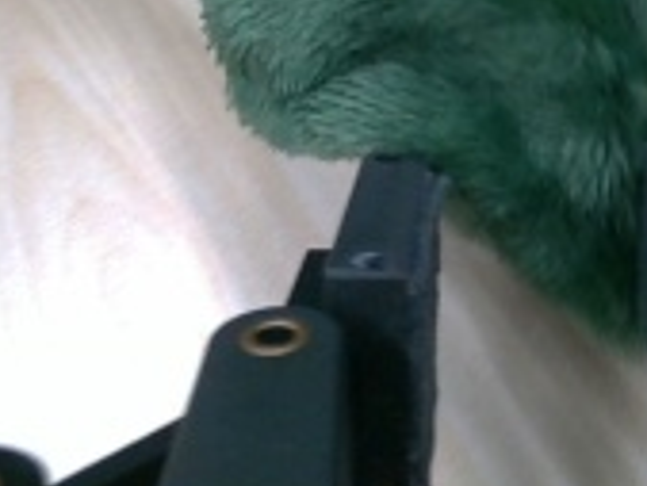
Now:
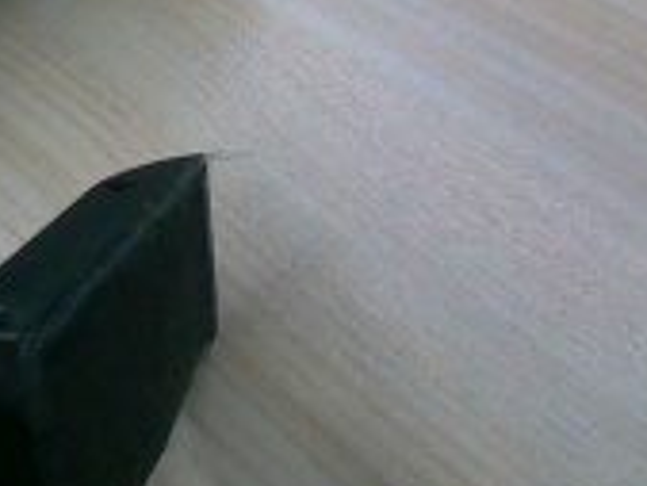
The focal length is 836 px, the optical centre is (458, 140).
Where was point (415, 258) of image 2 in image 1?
out of view
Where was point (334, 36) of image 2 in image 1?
out of view
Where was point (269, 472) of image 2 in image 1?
out of view
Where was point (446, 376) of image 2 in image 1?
out of view
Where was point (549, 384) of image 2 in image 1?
out of view
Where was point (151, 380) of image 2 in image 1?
on the gripper
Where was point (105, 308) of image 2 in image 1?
on the gripper
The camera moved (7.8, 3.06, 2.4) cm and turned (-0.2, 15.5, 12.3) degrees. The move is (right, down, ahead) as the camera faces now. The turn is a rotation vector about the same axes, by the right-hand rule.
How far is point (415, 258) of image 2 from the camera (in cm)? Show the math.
Match in image 1: out of view, so can't triangulate
Depth ~ 10.7 cm
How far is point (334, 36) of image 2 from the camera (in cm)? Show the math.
Match in image 1: out of view, so can't triangulate
Depth ~ 12.4 cm
